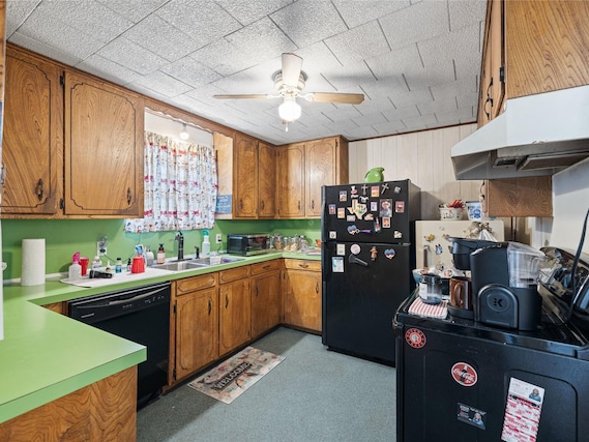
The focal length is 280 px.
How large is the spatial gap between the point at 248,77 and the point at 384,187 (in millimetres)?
1432

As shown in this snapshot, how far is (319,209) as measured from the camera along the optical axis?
3489 millimetres

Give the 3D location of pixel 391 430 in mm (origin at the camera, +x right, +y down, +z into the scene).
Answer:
(602, 1289, 1727)

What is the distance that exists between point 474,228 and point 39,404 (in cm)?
259

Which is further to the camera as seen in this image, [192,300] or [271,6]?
[192,300]

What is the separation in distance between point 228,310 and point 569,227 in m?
2.45

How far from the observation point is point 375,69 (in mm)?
1913

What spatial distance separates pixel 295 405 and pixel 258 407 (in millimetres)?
258

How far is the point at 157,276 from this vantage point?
206 centimetres

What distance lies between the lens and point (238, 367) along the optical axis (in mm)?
2462

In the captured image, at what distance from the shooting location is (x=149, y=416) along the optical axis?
1892 mm

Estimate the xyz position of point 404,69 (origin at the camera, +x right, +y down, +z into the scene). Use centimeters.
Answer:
(75, -104, 191)

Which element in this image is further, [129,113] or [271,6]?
[129,113]

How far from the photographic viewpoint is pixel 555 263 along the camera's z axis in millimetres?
997

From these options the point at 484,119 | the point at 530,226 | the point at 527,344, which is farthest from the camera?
the point at 530,226

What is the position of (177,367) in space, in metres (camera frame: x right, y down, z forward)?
(-0.89, 1.12, 2.18)

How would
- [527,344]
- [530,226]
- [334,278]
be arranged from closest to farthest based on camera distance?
[527,344]
[530,226]
[334,278]

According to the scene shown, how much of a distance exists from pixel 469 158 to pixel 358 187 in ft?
5.14

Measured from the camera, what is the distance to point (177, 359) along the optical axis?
7.14ft

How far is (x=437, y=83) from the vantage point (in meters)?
2.09

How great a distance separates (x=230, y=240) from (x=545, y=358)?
289 cm

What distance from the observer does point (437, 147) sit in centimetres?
312

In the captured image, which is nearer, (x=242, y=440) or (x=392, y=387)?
(x=242, y=440)
